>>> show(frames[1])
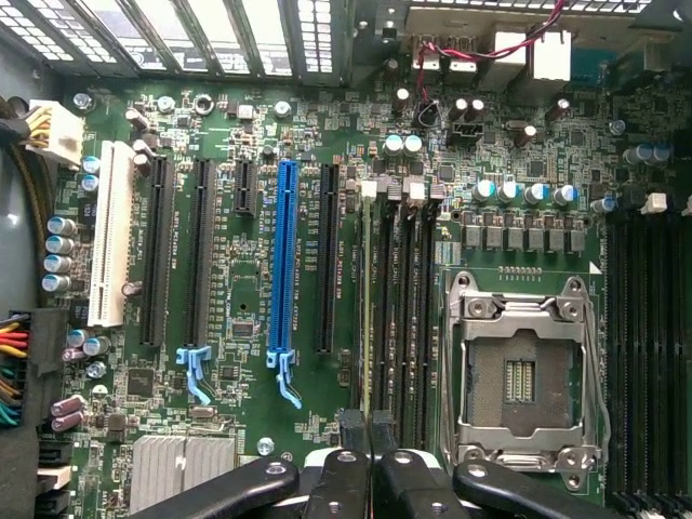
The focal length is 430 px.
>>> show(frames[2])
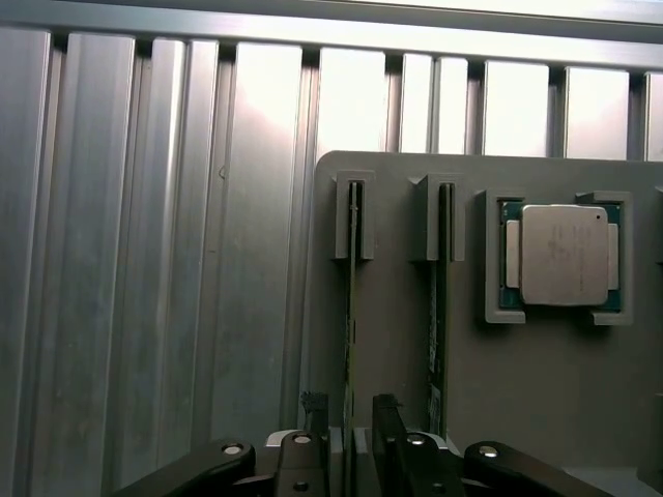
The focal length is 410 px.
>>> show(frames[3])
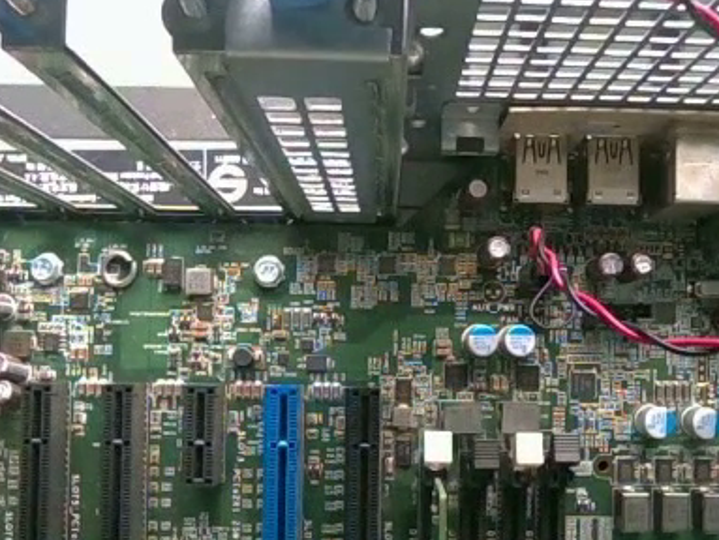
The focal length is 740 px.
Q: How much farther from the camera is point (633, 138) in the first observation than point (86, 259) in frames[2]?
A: 3.0 cm.
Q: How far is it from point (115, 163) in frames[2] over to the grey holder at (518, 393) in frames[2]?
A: 21.4 cm.
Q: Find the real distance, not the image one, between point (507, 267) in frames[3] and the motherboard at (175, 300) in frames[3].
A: 8.9 cm.
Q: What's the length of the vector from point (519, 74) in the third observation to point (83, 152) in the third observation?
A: 11.9 cm.
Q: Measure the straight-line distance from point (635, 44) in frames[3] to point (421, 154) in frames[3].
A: 6.3 cm.
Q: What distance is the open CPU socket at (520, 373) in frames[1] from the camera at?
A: 20.6 cm.
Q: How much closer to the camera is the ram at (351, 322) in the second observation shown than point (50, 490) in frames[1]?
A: 3.1 cm.
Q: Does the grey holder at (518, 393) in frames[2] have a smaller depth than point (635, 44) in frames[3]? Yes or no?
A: No.
